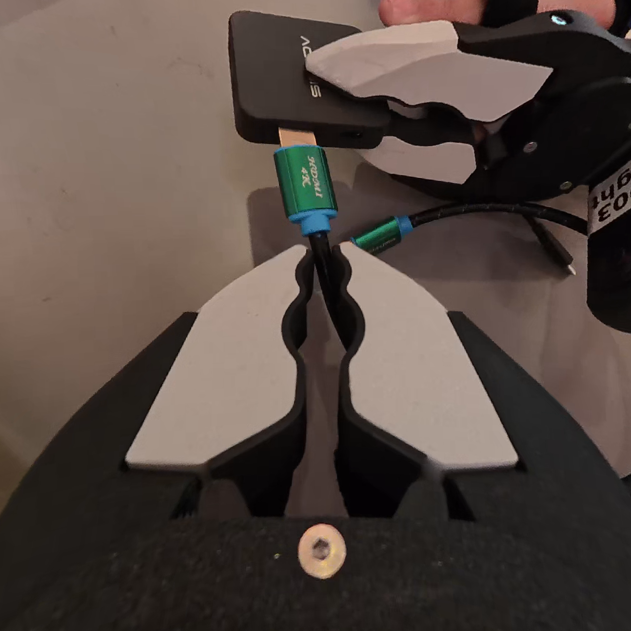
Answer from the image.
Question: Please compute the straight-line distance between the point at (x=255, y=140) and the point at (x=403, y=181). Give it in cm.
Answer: About 8.4 centimetres

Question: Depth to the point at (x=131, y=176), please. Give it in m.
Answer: About 0.220 metres

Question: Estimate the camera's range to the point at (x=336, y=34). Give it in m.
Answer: About 0.159 metres

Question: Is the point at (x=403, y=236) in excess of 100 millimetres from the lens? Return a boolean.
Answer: True

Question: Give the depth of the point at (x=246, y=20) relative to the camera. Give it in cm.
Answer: About 15.0 centimetres

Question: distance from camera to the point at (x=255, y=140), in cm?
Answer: About 14.3 centimetres

